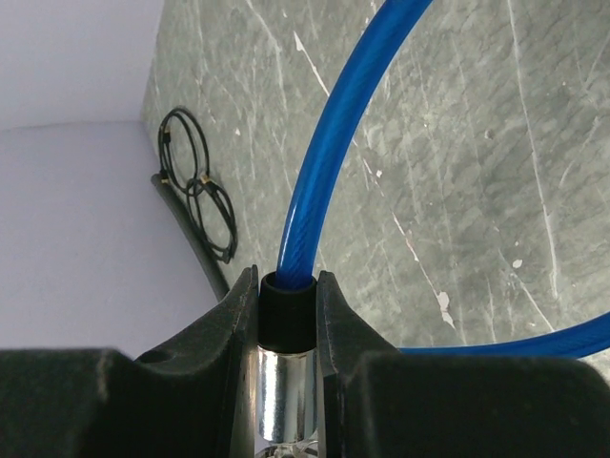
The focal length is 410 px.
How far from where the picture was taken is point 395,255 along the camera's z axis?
0.391 meters

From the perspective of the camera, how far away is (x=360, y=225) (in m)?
0.419

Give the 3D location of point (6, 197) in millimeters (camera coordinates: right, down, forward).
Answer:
(-526, -56, 726)

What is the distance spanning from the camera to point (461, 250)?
1.086 ft

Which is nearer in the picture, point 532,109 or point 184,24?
point 532,109

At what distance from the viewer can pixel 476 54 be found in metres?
0.281

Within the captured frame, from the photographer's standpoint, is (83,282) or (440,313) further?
(83,282)

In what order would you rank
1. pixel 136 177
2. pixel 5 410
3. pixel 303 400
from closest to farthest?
1. pixel 5 410
2. pixel 303 400
3. pixel 136 177

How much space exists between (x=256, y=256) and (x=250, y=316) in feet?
1.700

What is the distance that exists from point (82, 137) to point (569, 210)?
860 millimetres

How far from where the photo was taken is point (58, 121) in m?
0.805

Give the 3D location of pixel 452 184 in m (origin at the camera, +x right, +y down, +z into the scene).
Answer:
(0.116, -0.035, 0.323)

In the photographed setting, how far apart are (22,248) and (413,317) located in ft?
2.184

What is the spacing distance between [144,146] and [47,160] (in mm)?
185

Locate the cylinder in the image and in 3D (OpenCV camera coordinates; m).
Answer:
(286,391), at (-0.006, 0.052, 0.134)

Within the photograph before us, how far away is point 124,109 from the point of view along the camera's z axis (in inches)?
33.65

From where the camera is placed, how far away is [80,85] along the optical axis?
73.9 centimetres

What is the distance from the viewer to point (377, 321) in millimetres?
437
